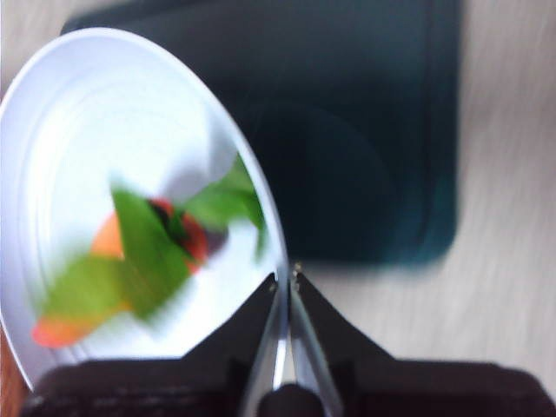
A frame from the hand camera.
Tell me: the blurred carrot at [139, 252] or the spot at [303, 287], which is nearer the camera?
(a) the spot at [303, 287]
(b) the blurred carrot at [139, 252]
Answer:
a
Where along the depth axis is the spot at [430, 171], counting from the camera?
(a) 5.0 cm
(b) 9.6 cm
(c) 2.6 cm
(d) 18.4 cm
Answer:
d
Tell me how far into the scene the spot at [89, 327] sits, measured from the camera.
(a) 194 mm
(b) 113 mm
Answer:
a
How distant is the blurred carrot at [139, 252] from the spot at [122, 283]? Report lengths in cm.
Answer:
1.9 cm
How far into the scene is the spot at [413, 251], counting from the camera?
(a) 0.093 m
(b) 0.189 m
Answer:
b
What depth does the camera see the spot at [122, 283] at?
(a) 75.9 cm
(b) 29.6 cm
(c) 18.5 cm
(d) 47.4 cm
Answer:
c
